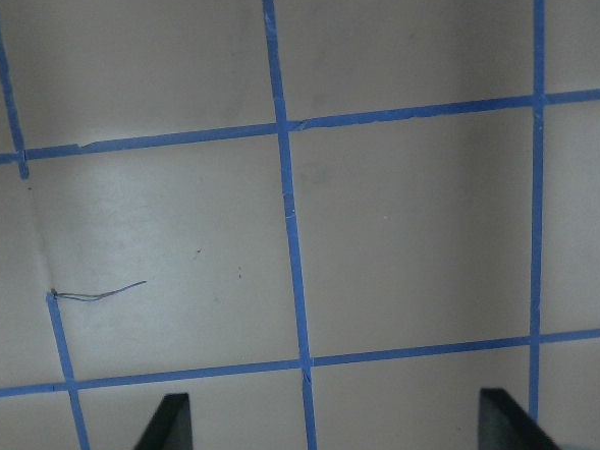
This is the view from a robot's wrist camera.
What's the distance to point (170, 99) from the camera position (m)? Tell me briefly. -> It's about 0.433 m away.
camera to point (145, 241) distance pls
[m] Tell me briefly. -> Point (145, 241) sits about 0.461 m away.
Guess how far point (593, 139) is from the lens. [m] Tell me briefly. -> 0.447 m or so.
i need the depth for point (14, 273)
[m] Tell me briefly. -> About 0.465 m from the camera.
